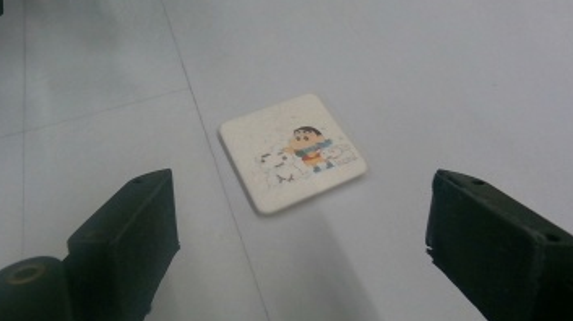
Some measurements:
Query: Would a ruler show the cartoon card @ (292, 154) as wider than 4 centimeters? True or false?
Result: True.
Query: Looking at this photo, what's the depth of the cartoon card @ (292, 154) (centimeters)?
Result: 17.0
